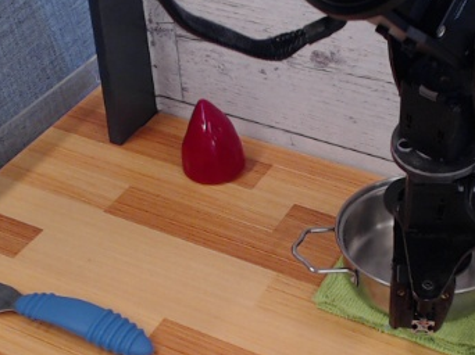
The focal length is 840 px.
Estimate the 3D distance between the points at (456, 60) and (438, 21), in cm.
2.3
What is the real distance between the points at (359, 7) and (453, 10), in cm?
4.7
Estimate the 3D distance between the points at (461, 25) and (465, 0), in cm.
0.9
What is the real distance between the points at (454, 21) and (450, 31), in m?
0.003
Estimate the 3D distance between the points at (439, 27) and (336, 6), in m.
0.044
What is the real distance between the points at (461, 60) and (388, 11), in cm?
6.5
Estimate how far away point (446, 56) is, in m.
0.293
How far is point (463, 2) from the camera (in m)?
0.281
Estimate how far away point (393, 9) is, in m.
0.247
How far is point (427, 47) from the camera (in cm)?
28.0
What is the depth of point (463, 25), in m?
0.288
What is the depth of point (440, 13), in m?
0.280
